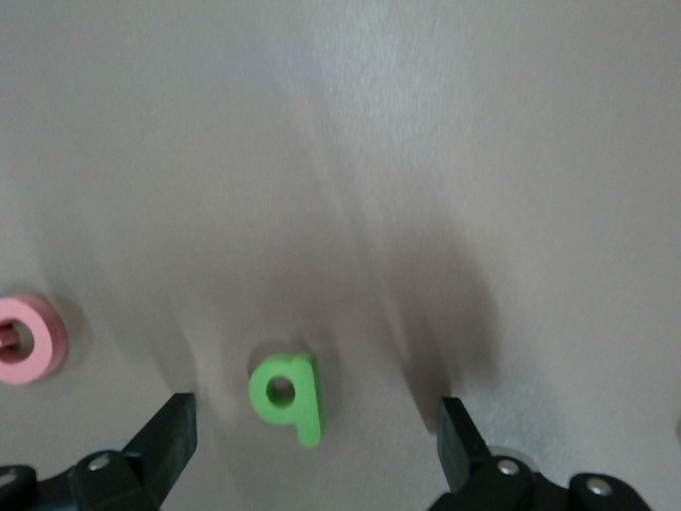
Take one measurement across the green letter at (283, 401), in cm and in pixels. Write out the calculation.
Physical size ≈ 2.5 cm
Edges: (252, 404), (321, 398)
Size in pixels = √((321 - 252)² + (404 - 398)²) = 69 px
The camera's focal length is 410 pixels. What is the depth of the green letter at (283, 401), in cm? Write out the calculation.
Distance from the camera = focal length · physical size / size in pixels = 410 · 2.5 / 69 = 14.9 cm
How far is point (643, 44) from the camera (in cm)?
12.8
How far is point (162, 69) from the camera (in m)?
0.142
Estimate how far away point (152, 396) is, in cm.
15.8
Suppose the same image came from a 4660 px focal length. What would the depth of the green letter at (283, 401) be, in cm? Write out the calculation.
Distance from the camera = focal length · physical size / size in pixels = 4660 · 2.5 / 69 = 168.8 cm
